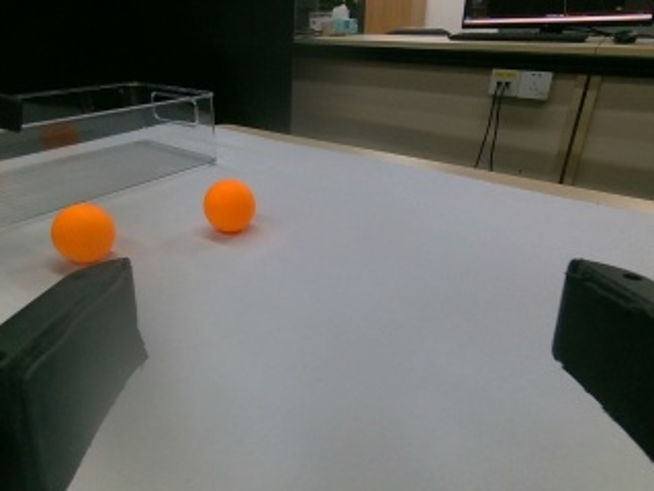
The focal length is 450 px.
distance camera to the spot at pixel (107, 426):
18.2 centimetres.
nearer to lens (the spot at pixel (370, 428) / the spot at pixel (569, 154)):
The spot at pixel (370, 428).
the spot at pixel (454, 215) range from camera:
38.0 centimetres.
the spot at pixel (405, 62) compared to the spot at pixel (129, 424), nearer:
The spot at pixel (129, 424).
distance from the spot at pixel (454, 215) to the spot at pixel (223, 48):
88.2 centimetres.
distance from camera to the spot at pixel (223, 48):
105.2 centimetres.
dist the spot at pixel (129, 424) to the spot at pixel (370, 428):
10.2 centimetres.
